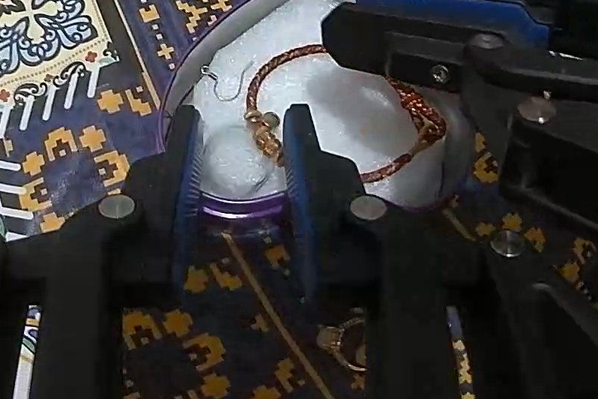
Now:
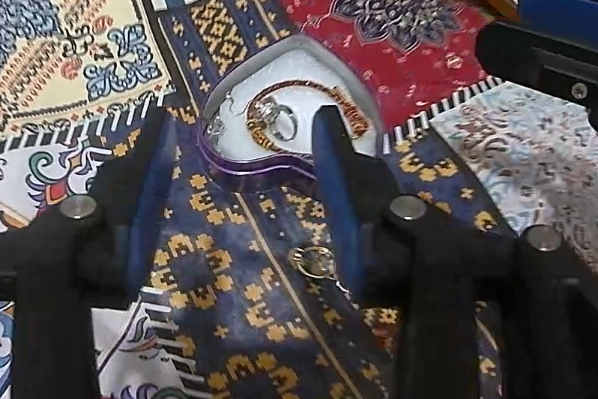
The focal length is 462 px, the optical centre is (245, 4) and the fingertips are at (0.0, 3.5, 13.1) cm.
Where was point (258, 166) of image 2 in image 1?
[265, 203]
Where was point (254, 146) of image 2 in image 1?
[259, 159]
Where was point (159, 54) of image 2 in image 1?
[94, 1]
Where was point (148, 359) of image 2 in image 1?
out of view
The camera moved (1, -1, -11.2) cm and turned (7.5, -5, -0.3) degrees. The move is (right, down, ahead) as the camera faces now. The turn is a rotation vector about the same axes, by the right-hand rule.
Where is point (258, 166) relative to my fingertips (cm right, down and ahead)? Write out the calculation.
In image 1: (265, 203)
Lens distortion: large, but it mostly cancels out here
Without the rotation = (265, 203) rotated by (-7.5, 5, 0.3) degrees = (307, 282)
Shift in y = 282 - 166 = 116 px
Pixels from centre = 282 - 4 = 278 px
Depth = (focal length * move down - pixels from centre * move ahead) / shift = (462 * (-1) - 278 * (-11.2)) / 116 = (-462 - (-3113.6)) / 116 = 2651.6 / 116 = 22.9 cm
Right of the camera ~ 0.7 cm
Down from the camera ~ 8.3 cm
From the fingertips = (right, down, depth) - fingertips = (0.7, 8.3, 22.9) - (0.0, 3.5, 13.1) = (0.7, 4.8, 9.8) cm
Is that point where the fingertips would close? no
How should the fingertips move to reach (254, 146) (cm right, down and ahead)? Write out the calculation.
In image 1: (259, 159)
Lens distortion: small
Without the rotation = (259, 159) rotated by (-7.5, 5, 0.3) degrees = (301, 231)
Shift in y = 231 - 146 = 85 px
Pixels from centre = 231 - 4 = 227 px
Depth = (focal length * move down - pixels from centre * move ahead) / shift = (462 * (-1) - 227 * (-11.2)) / 85 = (-462 - (-2542.4)) / 85 = 2080.4 / 85 = 24.5 cm
Right of the camera ~ 0.5 cm
Down from the camera ~ 7.8 cm
From the fingertips = (right, down, depth) - fingertips = (0.5, 7.8, 24.5) - (0.0, 3.5, 13.1) = (0.5, 4.3, 11.4) cm
Is that point where the fingertips would close? no
